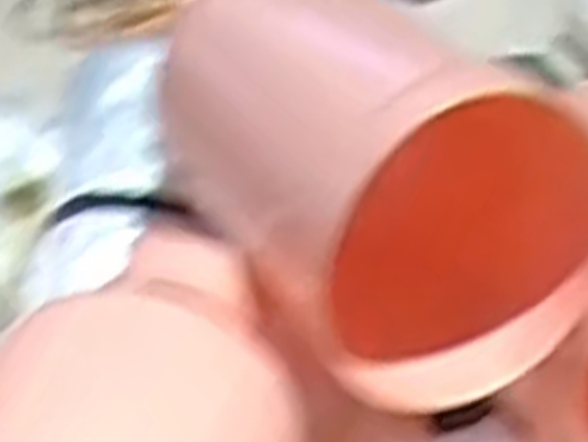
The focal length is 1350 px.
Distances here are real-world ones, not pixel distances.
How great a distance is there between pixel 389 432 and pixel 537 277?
0.290 feet

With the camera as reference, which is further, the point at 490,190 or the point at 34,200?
the point at 34,200

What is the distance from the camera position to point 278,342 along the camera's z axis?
50.6cm

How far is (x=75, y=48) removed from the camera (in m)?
1.012

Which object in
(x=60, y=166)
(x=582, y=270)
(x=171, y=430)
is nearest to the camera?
(x=171, y=430)

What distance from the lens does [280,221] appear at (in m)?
0.541

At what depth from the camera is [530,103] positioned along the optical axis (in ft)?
1.614

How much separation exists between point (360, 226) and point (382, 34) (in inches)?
3.16

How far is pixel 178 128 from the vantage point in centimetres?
61.8

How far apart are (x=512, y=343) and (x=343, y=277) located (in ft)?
0.236

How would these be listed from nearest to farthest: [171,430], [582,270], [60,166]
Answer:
[171,430]
[582,270]
[60,166]

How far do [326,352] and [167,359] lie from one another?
0.059m

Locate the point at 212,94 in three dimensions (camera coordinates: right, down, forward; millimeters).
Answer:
(-36, -56, 600)

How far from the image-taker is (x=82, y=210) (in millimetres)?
678

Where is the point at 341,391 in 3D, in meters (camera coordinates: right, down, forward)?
(0.018, 0.064, 0.511)

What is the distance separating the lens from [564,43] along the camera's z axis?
1016mm

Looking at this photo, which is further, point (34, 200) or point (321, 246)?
point (34, 200)

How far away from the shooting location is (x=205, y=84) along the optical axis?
1.984 feet

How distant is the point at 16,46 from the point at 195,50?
1.440 ft

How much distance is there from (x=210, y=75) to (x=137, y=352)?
0.158 meters

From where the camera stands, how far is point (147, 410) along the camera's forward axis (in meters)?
0.490

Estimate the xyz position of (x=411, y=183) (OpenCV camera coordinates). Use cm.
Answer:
(4.6, -1.5, 52.2)
